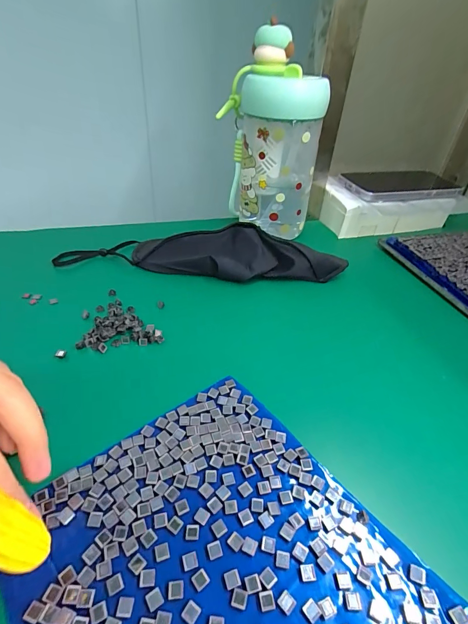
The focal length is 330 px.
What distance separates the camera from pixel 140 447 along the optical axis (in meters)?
0.190

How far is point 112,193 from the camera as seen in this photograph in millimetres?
678

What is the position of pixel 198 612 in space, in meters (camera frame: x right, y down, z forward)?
(-0.015, 0.123, 0.136)

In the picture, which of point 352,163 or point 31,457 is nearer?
point 31,457

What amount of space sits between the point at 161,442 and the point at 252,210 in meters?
0.277

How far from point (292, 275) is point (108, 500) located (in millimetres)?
238

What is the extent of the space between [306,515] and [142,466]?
89 millimetres

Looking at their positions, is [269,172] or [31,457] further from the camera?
[269,172]

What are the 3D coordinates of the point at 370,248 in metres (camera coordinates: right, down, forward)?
(0.168, -0.078, 0.411)

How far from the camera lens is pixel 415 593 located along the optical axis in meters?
0.145

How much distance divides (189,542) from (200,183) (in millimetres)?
653

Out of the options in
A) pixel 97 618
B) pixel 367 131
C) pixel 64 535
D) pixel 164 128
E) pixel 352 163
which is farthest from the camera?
pixel 164 128

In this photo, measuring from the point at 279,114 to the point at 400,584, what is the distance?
34.1 centimetres

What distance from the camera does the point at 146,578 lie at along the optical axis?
14.4 cm

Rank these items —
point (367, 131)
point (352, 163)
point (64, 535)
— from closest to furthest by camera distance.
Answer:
point (64, 535) → point (367, 131) → point (352, 163)

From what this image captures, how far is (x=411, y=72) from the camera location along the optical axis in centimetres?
37.6

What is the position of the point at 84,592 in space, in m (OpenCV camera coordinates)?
(-0.062, 0.117, 0.139)

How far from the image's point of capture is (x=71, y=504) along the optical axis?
6.49 inches

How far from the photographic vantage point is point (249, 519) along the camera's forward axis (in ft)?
0.536

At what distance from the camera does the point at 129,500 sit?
0.167m

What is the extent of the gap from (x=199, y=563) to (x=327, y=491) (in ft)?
0.237

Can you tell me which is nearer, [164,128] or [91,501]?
[91,501]

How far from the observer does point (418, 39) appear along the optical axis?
1.174 feet
